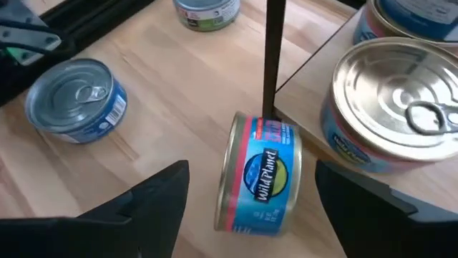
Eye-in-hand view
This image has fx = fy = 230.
Lining the jaws up with the gold-lidded tin seen at (390, 101) requires a translation of 8.4 cm to the right and 2.3 cm up.
The approach depth from the fingertips to the gold-lidded tin seen at (390, 101) is about 3.9 cm.
